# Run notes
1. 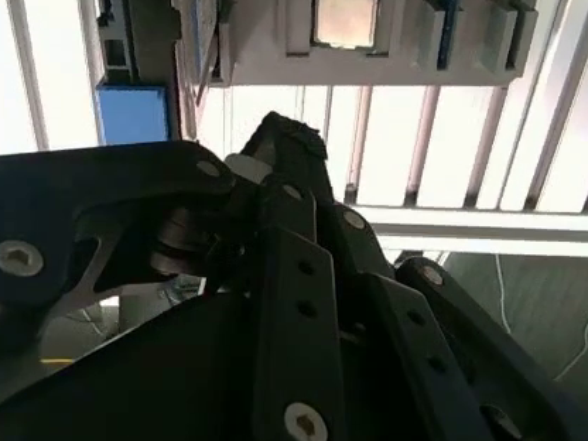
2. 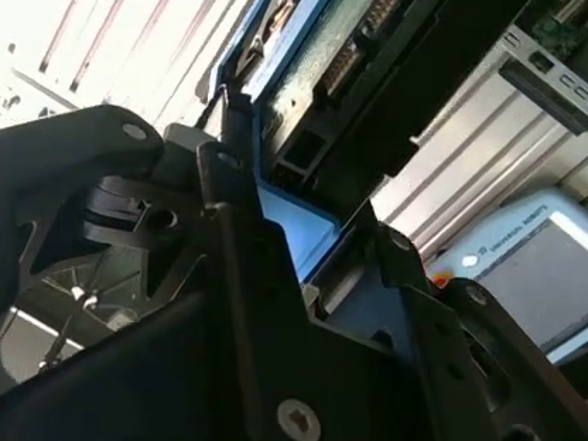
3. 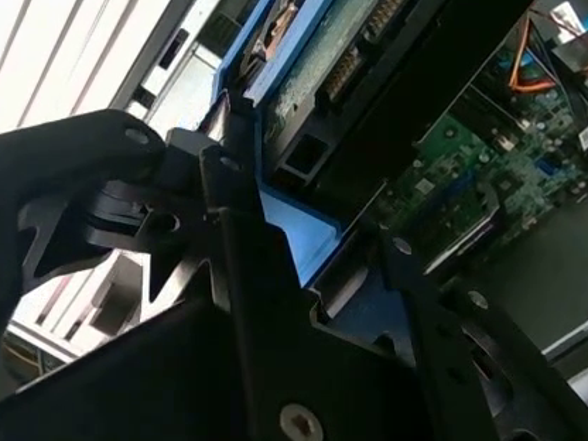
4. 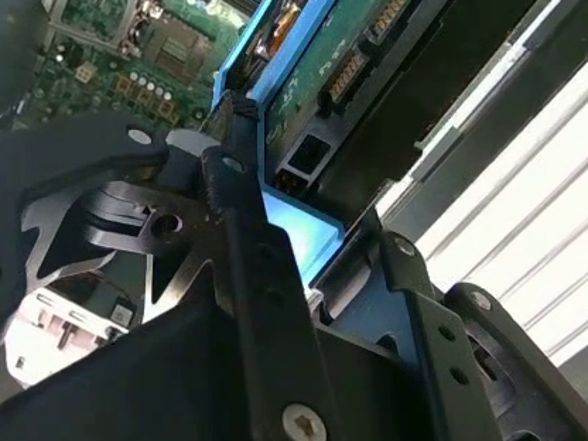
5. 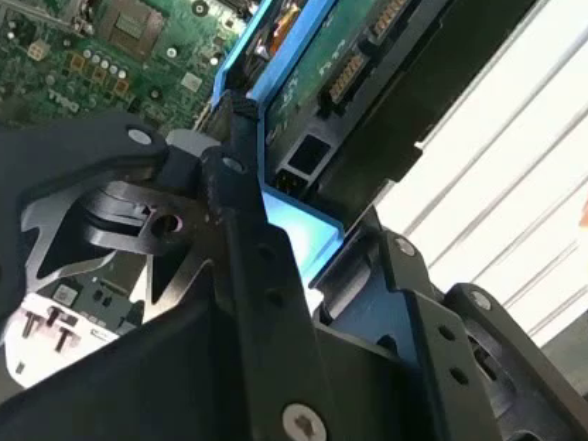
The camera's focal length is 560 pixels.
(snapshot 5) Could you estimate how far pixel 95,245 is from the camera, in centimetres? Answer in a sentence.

Measured from the camera, pixel 95,245 is 10.6 cm away.

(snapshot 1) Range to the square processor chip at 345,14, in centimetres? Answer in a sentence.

The depth of the square processor chip at 345,14 is 28.8 cm.

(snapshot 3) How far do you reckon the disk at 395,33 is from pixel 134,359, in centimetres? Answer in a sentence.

As the crow flies, the disk at 395,33 to pixel 134,359 is 8.4 cm.

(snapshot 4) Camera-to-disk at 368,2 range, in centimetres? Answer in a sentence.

The camera sees the disk at 368,2 at a depth of 11.7 cm.

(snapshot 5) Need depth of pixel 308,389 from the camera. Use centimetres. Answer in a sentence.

The range from the camera to pixel 308,389 is 7.1 cm.

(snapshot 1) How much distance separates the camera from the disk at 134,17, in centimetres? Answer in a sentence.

Seen from the camera, the disk at 134,17 lies at a depth of 15.1 cm.

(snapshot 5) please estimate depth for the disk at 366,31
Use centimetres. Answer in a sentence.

The camera sees the disk at 366,31 at a depth of 11.6 cm.

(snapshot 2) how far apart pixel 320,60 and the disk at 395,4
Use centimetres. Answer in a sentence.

The distance from pixel 320,60 to the disk at 395,4 is 2.3 cm.

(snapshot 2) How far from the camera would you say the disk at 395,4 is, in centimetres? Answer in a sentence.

The distance from the camera to the disk at 395,4 comes out to 11.5 cm.

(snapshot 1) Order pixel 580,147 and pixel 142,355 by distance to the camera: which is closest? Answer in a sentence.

Of the two, pixel 580,147 and pixel 142,355, the one nearest the camera is pixel 142,355.

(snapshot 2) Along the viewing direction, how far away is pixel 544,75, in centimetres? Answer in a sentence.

Pixel 544,75 lies at roughly 41.6 cm from the camera.

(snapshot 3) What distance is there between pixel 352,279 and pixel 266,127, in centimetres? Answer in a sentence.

The 3D distance between pixel 352,279 and pixel 266,127 comes to 4.7 cm.

